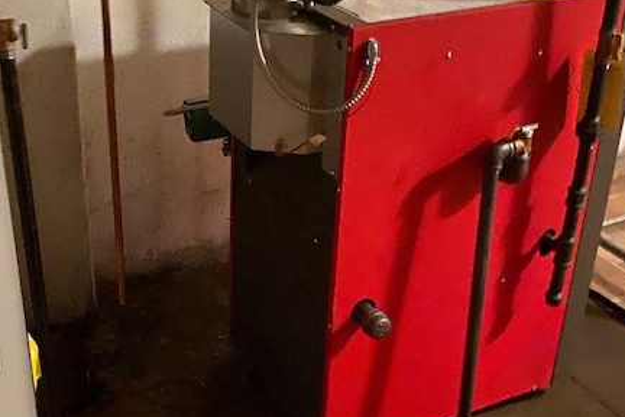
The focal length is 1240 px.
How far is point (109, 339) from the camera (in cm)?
293.3
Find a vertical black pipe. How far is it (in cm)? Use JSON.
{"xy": [28, 223], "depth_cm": 233.1}
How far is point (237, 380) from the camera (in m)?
2.789
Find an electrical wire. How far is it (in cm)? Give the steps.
Location: (291, 97)
Opposite edges: (255, 44), (363, 96)
Apparent size = √((363 - 255)² + (96 - 44)²) = 120 px
True size ≈ 20.6 cm
Distance = focal length · true size / apparent size = 1240 · 20.6 / 120 = 212.9 cm
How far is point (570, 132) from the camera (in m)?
2.394
